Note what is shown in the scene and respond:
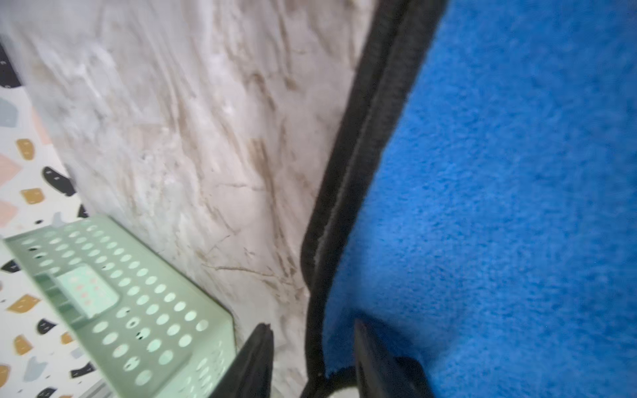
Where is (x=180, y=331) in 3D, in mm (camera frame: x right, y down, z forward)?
(-109, 95, 179)

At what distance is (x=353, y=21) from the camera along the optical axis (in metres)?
0.067

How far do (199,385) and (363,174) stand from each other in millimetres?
212

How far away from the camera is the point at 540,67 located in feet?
0.164

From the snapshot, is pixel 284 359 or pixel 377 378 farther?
pixel 284 359

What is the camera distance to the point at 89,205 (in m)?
0.302

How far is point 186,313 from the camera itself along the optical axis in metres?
0.191

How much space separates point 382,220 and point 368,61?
0.155 feet

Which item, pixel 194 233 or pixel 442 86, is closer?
pixel 442 86

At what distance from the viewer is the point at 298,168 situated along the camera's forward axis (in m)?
0.099

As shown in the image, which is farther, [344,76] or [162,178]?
[162,178]

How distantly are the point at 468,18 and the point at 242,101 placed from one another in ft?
0.275

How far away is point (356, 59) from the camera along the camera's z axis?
71 mm

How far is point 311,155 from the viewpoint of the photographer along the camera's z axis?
92mm

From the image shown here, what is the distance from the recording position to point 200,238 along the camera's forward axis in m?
0.172

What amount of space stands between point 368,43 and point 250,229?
4.14 inches

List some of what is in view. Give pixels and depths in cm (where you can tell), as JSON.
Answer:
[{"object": "green perforated basket", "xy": [138, 310], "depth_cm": 18.8}, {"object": "black hem", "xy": [365, 138]}]

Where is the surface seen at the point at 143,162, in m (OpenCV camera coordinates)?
(-0.132, -0.031, 0.171)
